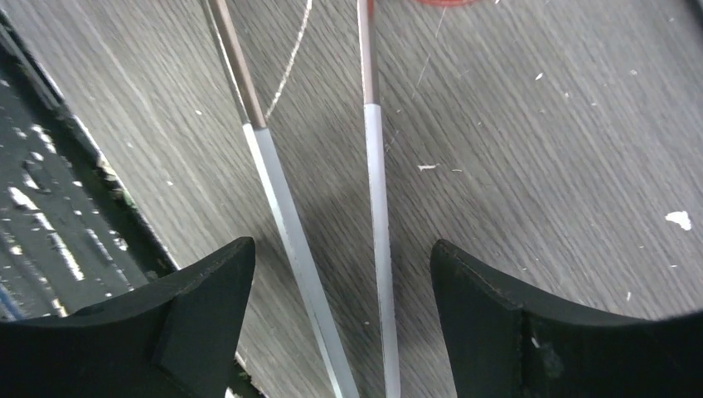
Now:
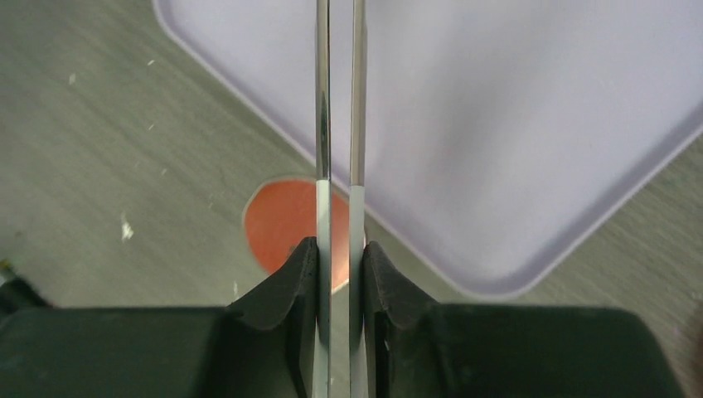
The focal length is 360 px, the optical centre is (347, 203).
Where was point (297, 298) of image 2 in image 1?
on the gripper
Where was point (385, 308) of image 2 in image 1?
on the gripper
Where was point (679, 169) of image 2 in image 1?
out of view
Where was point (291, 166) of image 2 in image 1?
out of view
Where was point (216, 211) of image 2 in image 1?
out of view
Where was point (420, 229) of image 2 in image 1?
out of view
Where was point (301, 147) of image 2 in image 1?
out of view
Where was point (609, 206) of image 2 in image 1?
out of view
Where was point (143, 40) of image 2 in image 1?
out of view
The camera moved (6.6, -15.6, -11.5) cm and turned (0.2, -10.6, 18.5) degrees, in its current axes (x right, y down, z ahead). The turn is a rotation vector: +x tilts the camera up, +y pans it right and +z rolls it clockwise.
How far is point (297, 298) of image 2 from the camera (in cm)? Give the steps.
Match in image 1: it moves with the camera, so can't triangulate
Depth ≈ 8.7 cm
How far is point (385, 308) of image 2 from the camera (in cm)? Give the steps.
Match in image 1: it moves with the camera, so can't triangulate
Depth ≈ 7.7 cm
